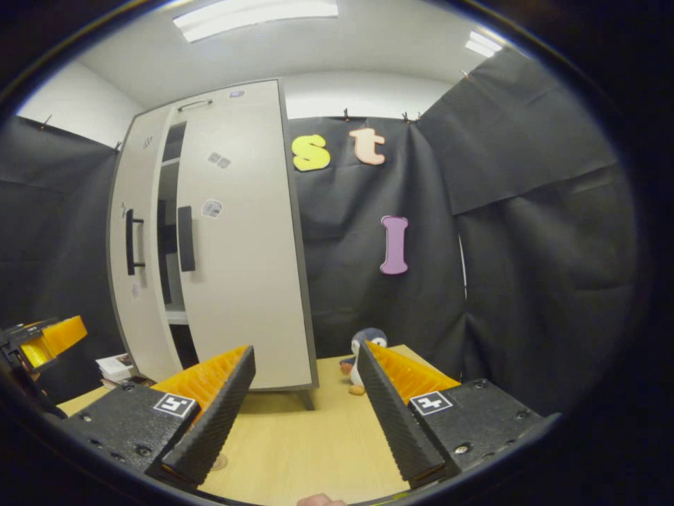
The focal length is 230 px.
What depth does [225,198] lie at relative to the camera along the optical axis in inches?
17.11

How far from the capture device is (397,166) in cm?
103.0

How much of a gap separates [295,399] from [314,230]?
0.77 meters

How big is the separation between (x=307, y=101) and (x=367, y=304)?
1338 mm

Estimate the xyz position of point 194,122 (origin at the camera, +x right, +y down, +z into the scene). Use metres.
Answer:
(-0.363, -0.413, 0.419)

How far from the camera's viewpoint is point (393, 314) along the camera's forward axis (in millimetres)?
1004

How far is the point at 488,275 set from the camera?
84.0 centimetres

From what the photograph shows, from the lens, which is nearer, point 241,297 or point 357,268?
point 241,297

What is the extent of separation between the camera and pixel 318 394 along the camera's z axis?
60.1 cm

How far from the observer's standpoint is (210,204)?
42.9cm

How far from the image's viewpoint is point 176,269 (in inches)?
26.10

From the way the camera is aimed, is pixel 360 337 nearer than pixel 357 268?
Yes

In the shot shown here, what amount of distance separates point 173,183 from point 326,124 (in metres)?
0.89

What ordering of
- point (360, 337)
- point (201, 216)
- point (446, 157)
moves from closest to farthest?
1. point (201, 216)
2. point (360, 337)
3. point (446, 157)

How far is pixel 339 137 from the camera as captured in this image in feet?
3.42

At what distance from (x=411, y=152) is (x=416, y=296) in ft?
2.71

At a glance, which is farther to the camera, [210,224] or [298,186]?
[298,186]

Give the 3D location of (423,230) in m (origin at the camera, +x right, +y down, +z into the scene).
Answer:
(0.417, -0.123, 1.014)

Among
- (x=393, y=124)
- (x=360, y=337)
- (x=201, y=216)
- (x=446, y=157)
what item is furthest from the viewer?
(x=393, y=124)

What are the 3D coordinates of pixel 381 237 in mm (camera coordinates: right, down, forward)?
(205, -81, 1007)

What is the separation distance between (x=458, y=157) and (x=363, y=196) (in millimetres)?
530

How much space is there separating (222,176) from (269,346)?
0.45m

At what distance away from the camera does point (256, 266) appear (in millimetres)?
440
